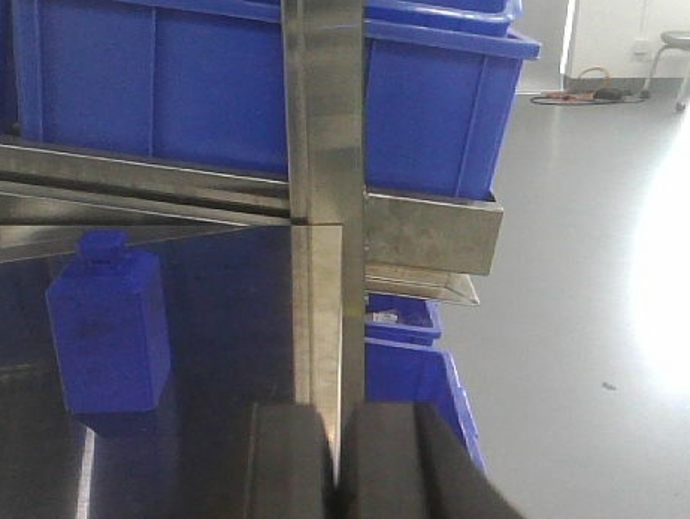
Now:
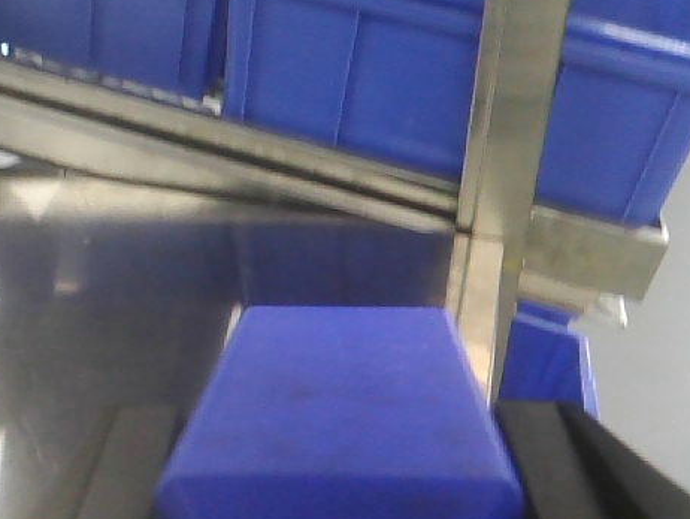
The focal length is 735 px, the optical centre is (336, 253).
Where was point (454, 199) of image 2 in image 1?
[286, 195]
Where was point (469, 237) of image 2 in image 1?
[306, 225]
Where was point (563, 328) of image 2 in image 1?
[428, 347]
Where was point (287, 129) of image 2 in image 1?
[96, 148]
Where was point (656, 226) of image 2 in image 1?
[489, 199]
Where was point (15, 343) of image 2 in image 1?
out of view
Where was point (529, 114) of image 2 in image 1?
[343, 85]
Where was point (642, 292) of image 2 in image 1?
[487, 266]
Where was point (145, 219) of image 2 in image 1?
out of view
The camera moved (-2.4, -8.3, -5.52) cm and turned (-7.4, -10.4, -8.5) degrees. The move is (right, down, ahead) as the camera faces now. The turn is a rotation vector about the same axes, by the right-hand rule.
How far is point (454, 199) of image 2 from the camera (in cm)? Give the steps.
Match in image 1: (286, 195)
Lens distortion: small
With the camera's turn undone = (286, 195) rotated by (7.4, 10.4, 8.5) degrees = (436, 101)
Disparity in y = 101 - 199 = -98 px
Pixels from centre = 101 - 253 = -152 px
Depth = (focal length * move down - pixels from centre * move ahead) / disparity = (735 * (-8.3) - (-152) * (-5.52)) / (-98) = (-6100.5 - 839.04) / (-98) = -6939.54 / (-98) = 70.8 cm
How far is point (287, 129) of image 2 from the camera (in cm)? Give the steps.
Match in image 1: (96, 148)
Lens distortion: small
With the camera's turn undone = (96, 148) rotated by (7.4, 10.4, 8.5) degrees = (256, 30)
Disparity in y = 30 - 129 = -99 px
Pixels from centre = 30 - 253 = -223 px
Depth = (focal length * move down - pixels from centre * move ahead) / disparity = (735 * (-8.3) - (-223) * (-5.52)) / (-99) = (-6100.5 - 1230.96) / (-99) = -7331.46 / (-99) = 74.1 cm
